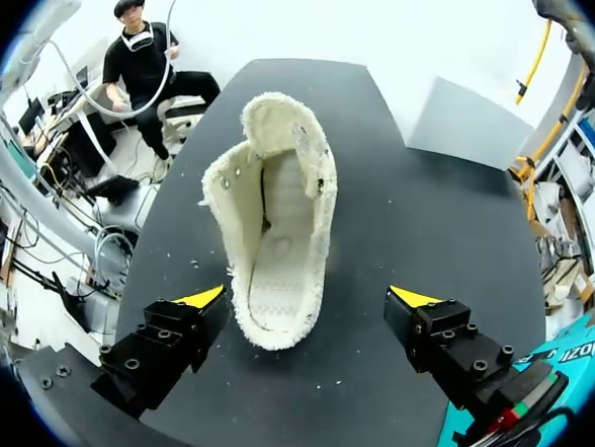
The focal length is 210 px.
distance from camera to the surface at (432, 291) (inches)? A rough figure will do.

Around 8 inches.

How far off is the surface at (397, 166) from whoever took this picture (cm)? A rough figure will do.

Around 29 centimeters.

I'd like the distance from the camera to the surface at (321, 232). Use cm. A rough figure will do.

Around 15 centimeters.

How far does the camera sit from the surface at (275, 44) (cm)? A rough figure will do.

Around 105 centimeters.

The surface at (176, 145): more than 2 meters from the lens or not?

No.

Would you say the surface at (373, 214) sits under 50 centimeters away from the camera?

Yes.

